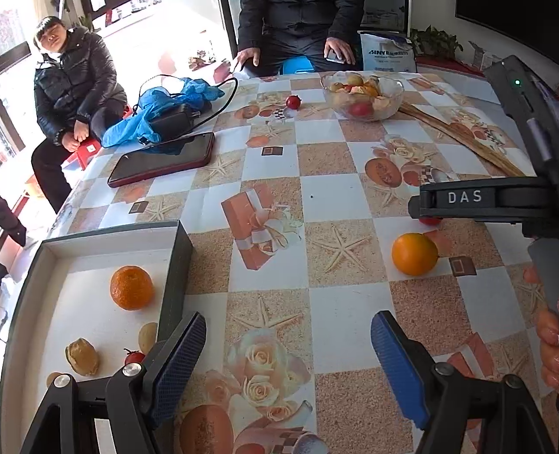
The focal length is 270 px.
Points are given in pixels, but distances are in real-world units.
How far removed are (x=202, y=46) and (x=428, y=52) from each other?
1658mm

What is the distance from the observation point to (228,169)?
12.02 inches

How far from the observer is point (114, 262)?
0.23 meters

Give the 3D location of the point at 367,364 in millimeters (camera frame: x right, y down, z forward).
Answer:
(59, 91, 155)

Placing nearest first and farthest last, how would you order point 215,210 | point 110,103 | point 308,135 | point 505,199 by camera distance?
point 505,199 → point 215,210 → point 308,135 → point 110,103

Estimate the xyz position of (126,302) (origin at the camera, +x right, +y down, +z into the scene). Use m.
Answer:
(-0.120, 0.057, 0.178)

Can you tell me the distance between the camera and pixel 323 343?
16.8 centimetres

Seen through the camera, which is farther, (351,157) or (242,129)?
(242,129)

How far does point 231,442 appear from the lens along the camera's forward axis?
0.13m

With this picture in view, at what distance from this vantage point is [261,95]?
0.45 meters

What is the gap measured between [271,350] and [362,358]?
0.06 metres

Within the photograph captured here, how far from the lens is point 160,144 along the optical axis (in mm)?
361

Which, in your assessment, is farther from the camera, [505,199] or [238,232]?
[238,232]

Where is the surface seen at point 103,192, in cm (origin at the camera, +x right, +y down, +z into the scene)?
(-25.2, -5.3, 32.1)

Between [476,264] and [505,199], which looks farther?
[476,264]

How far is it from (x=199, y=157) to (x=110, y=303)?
20.1 centimetres

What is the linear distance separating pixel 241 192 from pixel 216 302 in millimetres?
121

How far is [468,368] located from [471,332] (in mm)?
29

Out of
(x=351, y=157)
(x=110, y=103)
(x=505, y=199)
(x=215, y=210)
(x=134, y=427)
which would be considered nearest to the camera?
(x=134, y=427)

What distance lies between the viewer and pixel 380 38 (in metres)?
1.20

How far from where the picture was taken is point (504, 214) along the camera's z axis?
92 millimetres

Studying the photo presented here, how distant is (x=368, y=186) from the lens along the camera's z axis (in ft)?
0.86

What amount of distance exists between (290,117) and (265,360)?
0.33 meters
